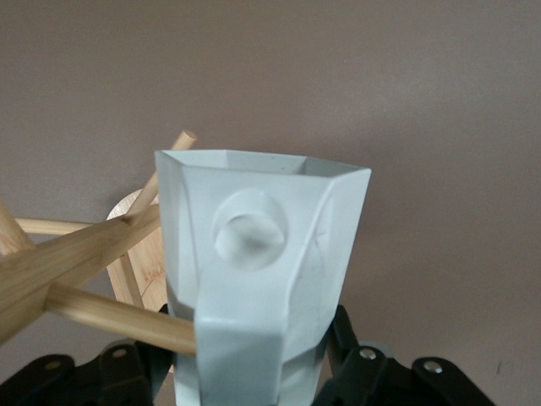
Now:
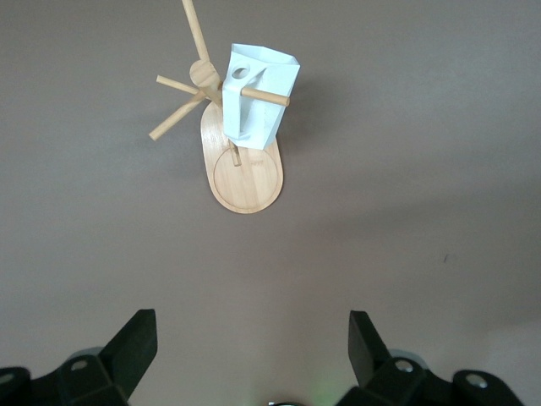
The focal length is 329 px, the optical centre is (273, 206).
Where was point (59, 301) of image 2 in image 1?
out of view
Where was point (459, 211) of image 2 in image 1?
[506, 301]
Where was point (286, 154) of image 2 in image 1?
hidden
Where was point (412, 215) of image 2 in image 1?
[447, 319]
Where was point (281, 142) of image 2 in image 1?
hidden
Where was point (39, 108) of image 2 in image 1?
out of view
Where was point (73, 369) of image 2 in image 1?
on the gripper
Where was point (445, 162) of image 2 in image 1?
[479, 238]
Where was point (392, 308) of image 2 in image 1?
out of view
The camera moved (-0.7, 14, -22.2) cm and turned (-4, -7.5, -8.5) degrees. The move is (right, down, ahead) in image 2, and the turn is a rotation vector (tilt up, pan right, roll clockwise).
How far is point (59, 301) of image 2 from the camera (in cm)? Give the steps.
In image 1: out of view, so can't triangulate
Depth by eye ≈ 65.0 cm
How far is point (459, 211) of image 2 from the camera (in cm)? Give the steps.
In image 1: (506, 301)
Lens distortion: small
Corrected for the turn = (506, 301) rotated by (4, 7.5, 8.5) degrees = (554, 325)
Shift in y = 325 − 211 = 114 px
Pixels from centre = 325 − 206 = 119 px
Depth = (focal length × move down − pixels from centre × move ahead) ÷ shift = (329 × 14 − 119 × (-22.2)) ÷ 114 = (4606 − (-2641.8)) ÷ 114 = 7247.8 ÷ 114 = 63.6 cm
